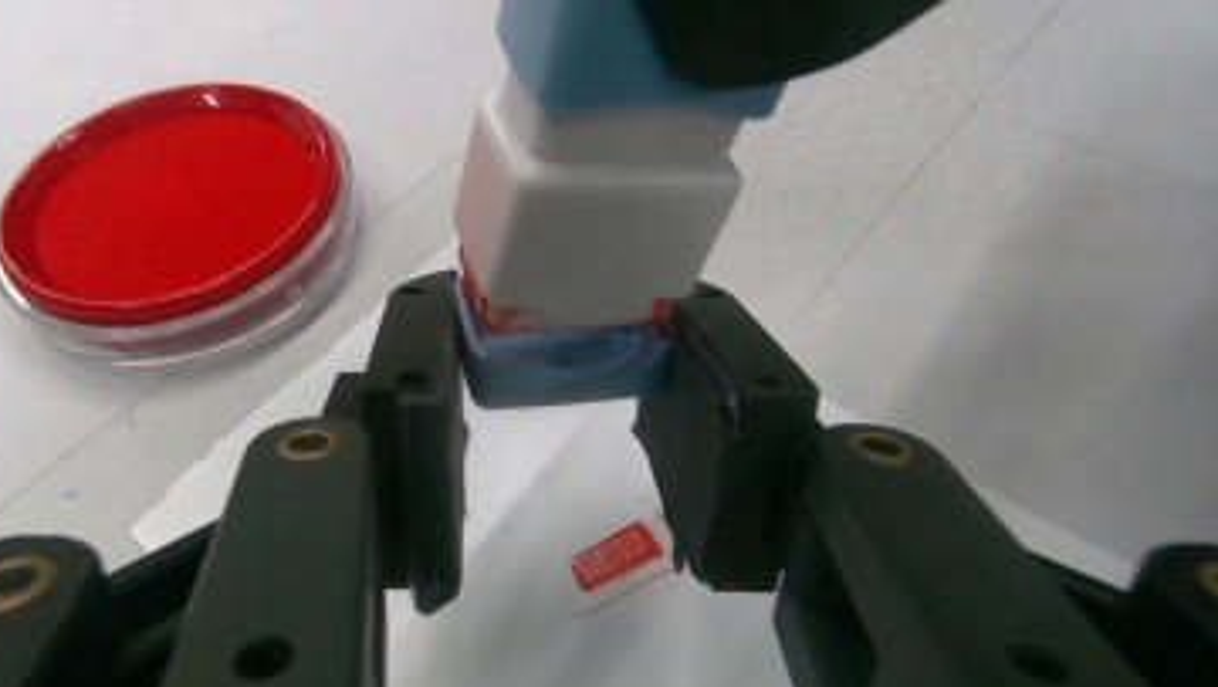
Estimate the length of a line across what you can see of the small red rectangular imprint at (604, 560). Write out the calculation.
True size ~ 1.4 cm
Opposite edges: (577, 574), (650, 538)
Apparent size = sqrt((650 - 577)**2 + (574 - 538)**2) = 81 px
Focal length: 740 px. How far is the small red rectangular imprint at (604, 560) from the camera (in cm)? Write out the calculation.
Depth = focal length * true size / apparent size = 740 * 1.4 / 81 = 12.8 cm
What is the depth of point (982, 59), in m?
0.20
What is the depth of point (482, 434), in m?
0.14
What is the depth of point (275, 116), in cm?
17.7
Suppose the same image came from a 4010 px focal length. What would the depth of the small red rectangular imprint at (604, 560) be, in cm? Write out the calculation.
Depth = focal length * true size / apparent size = 4010 * 1.4 / 81 = 69.3 cm
